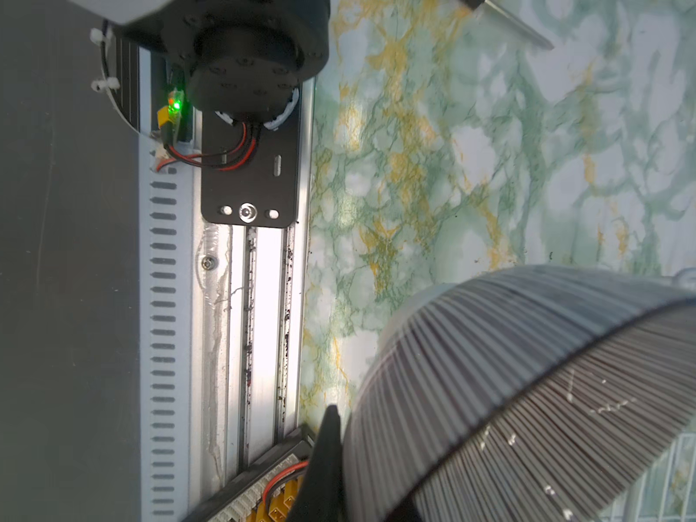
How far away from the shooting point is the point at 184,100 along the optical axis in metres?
0.215

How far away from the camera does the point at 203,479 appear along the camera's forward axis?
0.849 feet

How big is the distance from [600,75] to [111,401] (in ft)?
1.586

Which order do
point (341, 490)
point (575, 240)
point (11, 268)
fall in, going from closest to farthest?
1. point (341, 490)
2. point (11, 268)
3. point (575, 240)

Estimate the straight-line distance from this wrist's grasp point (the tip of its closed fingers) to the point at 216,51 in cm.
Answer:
14.0

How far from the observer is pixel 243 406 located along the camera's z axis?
0.839 ft

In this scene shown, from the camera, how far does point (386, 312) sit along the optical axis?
0.841 ft

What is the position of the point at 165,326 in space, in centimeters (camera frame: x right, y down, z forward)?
(-14.7, 4.9, 23.7)

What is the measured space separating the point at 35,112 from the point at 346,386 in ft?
1.007

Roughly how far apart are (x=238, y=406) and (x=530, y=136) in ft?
1.088

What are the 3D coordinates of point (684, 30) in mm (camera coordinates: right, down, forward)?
(291, -188, 245)

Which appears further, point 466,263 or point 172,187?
point 466,263

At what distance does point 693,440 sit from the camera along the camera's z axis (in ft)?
1.012

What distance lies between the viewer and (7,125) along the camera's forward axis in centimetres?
20.5

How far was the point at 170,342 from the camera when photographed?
0.240 m

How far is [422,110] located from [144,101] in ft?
0.693

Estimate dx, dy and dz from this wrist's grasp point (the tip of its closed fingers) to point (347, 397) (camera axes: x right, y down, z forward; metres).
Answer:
(0.001, 0.067, 0.168)

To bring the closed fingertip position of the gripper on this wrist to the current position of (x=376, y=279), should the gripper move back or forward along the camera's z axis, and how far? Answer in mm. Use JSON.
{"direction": "forward", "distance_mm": 156}

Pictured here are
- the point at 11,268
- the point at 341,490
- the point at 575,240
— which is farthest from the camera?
the point at 575,240

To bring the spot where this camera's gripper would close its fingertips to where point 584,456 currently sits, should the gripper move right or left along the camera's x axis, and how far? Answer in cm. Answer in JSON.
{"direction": "right", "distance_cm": 8.8}

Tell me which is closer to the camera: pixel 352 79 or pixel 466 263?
pixel 352 79

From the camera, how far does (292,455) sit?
9.55 inches

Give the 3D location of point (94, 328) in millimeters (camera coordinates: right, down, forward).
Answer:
(-201, 50, 232)

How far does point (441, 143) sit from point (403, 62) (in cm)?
6.7

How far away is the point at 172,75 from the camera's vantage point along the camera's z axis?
8.35 inches
